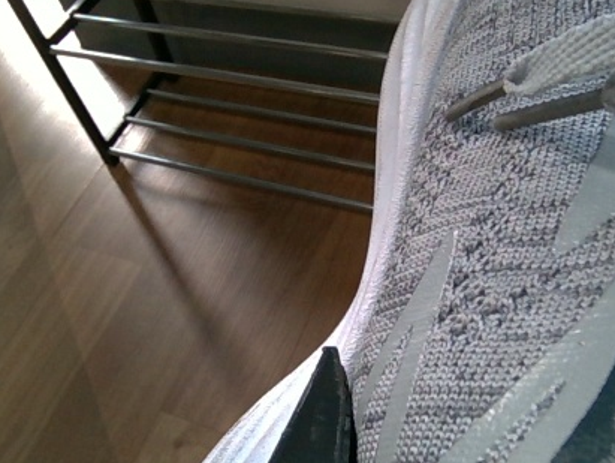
The distance from the camera to the point at 485,381 is 7 centimeters.
In camera coordinates, the point at 472,113 has a depth of 10 centimeters.
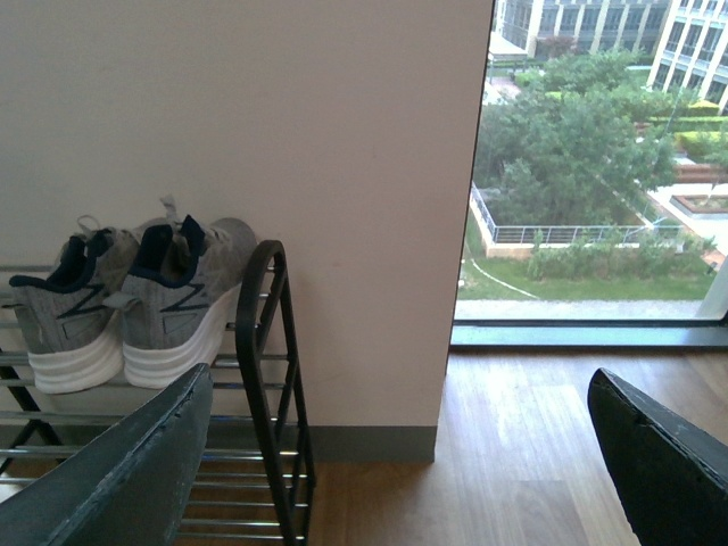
The distance from the camera to the point at 672,374 is 114 centimeters.
In camera coordinates, the point at 507,499 has a depth of 87 centimeters.
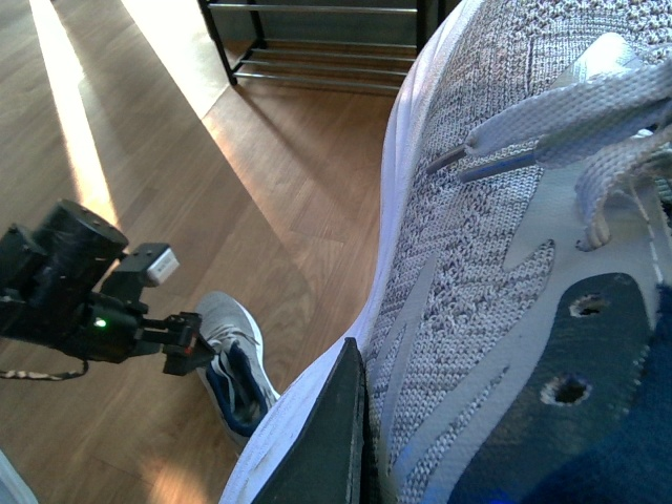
The distance from the camera to the point at 309,461 is 6 centimeters.
In camera coordinates, the point at 633,132 has a depth of 7 centimeters.
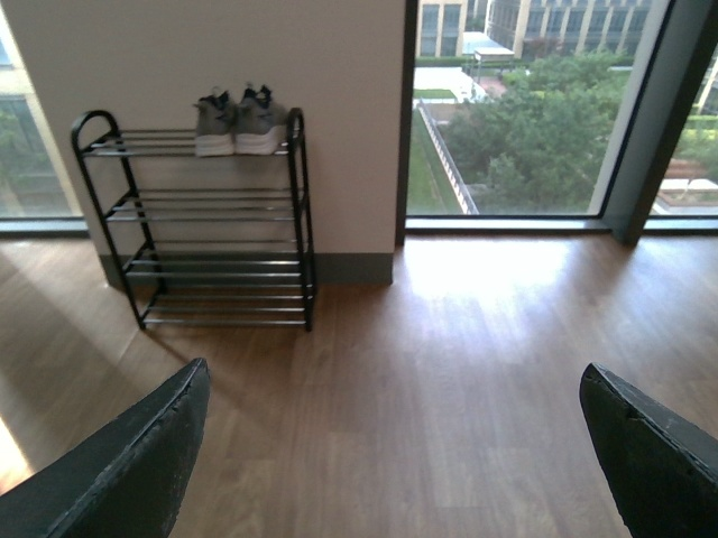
The distance from the camera to the point at 574,353 is 115 centimeters.
In camera coordinates, the point at 241,379 has a depth of 107 centimeters.
